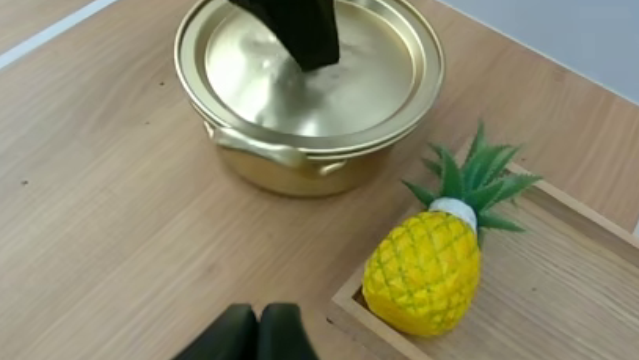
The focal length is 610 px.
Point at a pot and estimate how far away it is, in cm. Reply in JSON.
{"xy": [300, 134], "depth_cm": 34.6}
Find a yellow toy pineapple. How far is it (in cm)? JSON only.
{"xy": [423, 272], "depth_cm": 30.6}
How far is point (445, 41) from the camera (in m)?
0.520
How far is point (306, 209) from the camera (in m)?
0.402
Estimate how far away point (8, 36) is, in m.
0.473
